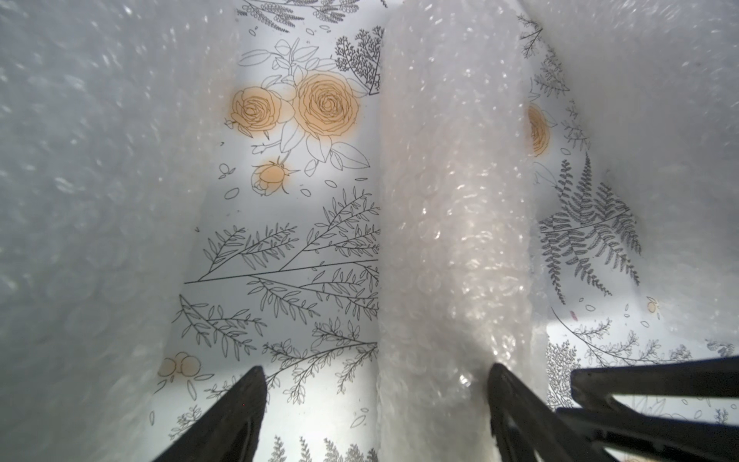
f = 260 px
In the gripper's frame, where vertically is the bubble wrap @ column 114, row 79 compared with the gripper's line of pointing?
a: down: 9.1 cm b: up: 9.1 cm
Answer:
b: up: 9.1 cm
How far in the gripper's pointing direction does the bubble wrap @ column 114, row 79 lie beyond the fingertips?
a: 3.1 cm b: 4.7 cm c: 1.3 cm d: 2.0 cm
Answer:
a: 3.1 cm
Which direction, left or right, aligns the end effector with the bubble wrap @ column 114, row 79?
a: right b: left
Answer:
b: left
